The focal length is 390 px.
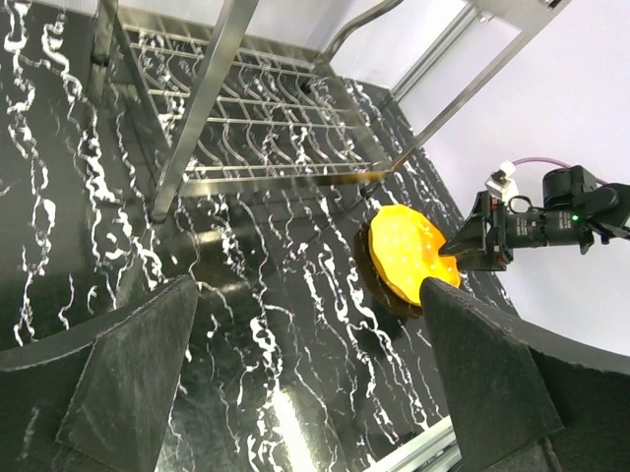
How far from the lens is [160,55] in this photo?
0.595 m

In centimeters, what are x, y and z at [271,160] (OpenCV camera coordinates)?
(-7.2, -12.6, 61.1)

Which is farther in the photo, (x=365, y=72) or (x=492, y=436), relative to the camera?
(x=365, y=72)

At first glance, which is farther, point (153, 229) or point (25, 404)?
point (153, 229)

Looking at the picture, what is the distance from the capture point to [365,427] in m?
0.463

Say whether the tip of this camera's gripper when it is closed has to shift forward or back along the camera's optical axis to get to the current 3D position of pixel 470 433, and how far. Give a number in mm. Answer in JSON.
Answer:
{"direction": "back", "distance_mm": 42}

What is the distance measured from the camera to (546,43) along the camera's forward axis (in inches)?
28.50

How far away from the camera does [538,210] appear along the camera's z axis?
1.931ft

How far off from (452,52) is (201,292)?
0.787 m

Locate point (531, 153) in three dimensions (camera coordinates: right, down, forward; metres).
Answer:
(0.430, -0.172, 0.763)

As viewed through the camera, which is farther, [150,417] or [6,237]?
[6,237]

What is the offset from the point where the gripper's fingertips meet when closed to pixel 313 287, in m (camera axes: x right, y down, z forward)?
(-0.002, 0.047, 0.380)

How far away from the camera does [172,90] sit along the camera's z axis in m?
0.573

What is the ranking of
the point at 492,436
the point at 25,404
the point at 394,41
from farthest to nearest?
the point at 394,41
the point at 492,436
the point at 25,404

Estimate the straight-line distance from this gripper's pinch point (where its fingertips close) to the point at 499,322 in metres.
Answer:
0.070

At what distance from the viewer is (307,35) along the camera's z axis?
73.5cm

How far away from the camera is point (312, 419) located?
0.433 meters

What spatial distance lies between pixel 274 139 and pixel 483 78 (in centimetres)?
32.6

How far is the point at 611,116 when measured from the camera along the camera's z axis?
0.660m

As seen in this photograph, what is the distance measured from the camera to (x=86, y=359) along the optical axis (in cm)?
7.6

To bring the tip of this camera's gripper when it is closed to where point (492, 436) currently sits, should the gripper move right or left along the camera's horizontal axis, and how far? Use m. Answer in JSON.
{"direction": "right", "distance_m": 0.045}

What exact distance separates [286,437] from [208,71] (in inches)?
14.35

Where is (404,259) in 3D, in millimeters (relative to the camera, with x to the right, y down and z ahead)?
(147, 33, 645)

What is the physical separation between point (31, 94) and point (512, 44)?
586 mm

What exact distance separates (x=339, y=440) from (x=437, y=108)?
0.768m

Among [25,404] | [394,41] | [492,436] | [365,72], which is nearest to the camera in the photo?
[25,404]

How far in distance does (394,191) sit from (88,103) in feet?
1.728
